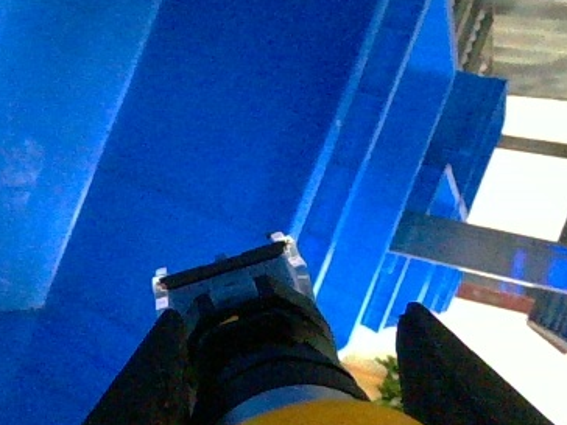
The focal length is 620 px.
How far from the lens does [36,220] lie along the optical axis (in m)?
0.381

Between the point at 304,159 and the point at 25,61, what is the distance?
174 mm

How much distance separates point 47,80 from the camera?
14.31 inches

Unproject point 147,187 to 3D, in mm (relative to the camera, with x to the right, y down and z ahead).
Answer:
(-90, -17, 404)

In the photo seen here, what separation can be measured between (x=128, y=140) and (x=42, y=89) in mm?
71

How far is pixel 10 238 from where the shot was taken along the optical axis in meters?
0.366

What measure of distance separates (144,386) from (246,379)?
0.054ft

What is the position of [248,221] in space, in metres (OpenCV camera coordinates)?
(-0.022, 0.006, 0.383)

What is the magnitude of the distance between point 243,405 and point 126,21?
382 millimetres

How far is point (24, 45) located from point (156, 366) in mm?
314

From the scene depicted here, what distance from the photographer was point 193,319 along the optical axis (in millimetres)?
116

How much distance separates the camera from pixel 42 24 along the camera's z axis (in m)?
0.351

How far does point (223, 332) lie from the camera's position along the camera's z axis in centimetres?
10.3

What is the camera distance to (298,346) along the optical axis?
0.328 feet

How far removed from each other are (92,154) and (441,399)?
370 mm

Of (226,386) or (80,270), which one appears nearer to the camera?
(226,386)

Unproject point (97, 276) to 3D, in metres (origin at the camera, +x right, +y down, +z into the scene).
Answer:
(-0.123, 0.042, 0.404)

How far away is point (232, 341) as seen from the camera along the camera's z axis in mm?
102

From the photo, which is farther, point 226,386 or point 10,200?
point 10,200

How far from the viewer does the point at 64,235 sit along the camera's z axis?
40.9 centimetres
